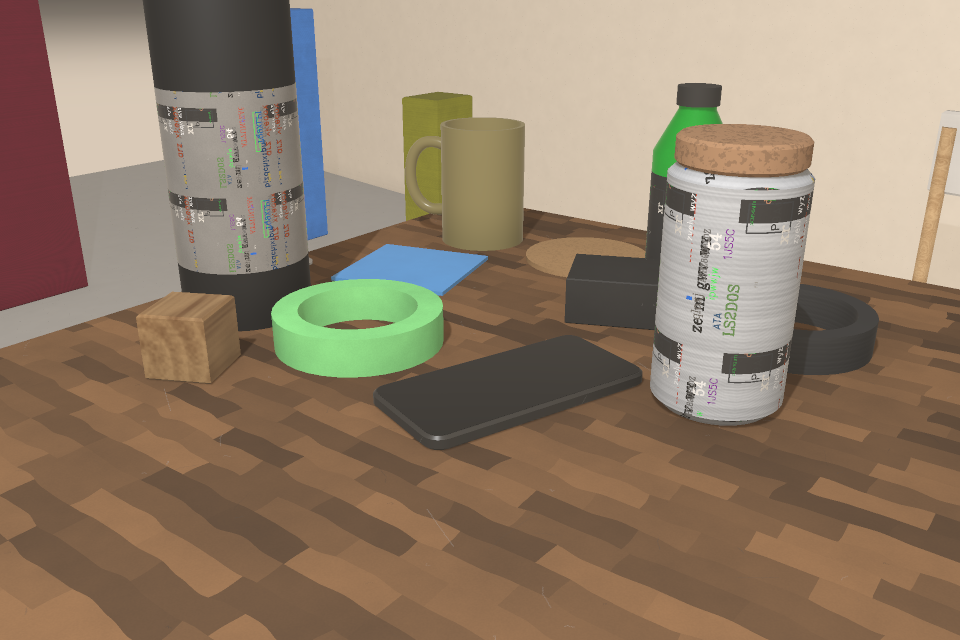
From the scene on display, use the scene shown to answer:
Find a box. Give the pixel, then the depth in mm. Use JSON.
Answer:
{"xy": [612, 291], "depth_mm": 577}

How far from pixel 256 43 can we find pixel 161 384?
0.689 feet

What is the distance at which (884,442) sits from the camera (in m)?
0.443

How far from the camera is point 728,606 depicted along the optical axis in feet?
1.078

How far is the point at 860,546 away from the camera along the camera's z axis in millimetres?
363

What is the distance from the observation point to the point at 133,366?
20.76 inches

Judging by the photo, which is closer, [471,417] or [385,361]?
[471,417]

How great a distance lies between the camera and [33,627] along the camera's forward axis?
1.042 ft

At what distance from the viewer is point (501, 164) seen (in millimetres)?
722

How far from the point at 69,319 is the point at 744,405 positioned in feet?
9.664

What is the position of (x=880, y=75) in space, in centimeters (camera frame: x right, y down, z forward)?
(122.6, -74.9, 266.5)

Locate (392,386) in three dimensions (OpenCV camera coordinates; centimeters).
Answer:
(-4.9, 3.7, 48.4)

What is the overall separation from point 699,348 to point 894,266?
2638 millimetres

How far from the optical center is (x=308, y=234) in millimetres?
3826

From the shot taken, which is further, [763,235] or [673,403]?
[673,403]

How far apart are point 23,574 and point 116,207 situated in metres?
4.395

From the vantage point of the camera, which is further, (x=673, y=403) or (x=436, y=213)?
(x=436, y=213)

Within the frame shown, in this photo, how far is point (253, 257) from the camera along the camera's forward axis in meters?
0.563
